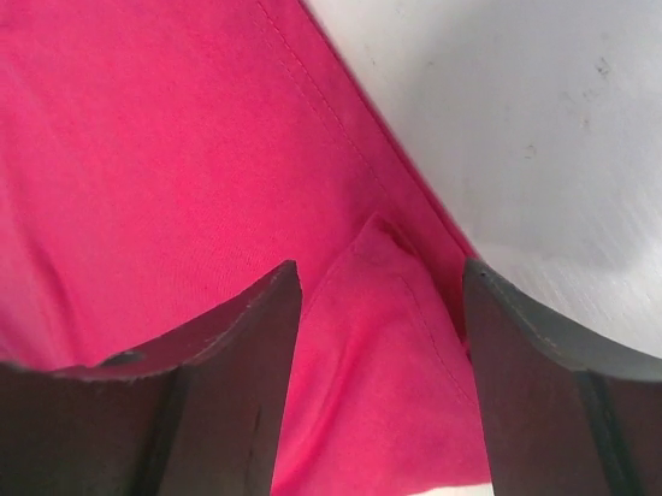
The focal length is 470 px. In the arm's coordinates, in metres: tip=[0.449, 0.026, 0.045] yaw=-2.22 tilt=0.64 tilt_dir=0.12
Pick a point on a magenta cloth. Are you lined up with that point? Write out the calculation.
Magenta cloth: pixel (190, 141)
Going straight down, the gripper lands at: (412, 238)
Offset right in the picture ≈ -0.103 m
Offset up in the picture ≈ 0.023 m
Picture right, in the arm's axes = (cos(yaw), sin(yaw)) = (cos(-2.22), sin(-2.22)) = (-0.605, -0.797)
Picture up, in the arm's axes = (-sin(yaw), cos(yaw)) = (0.797, -0.605)
Move = offset right × picture right + offset up × picture up = -0.103 × (-0.605, -0.797) + 0.023 × (0.797, -0.605) = (0.081, 0.068) m
Goal = tip + move = (0.449, 0.026) + (0.081, 0.068) = (0.530, 0.094) m
Distance to move = √(0.081² + 0.068²) = 0.106 m
Lined up (within 0.02 m)? 0.106 ≥ 0.02, so no
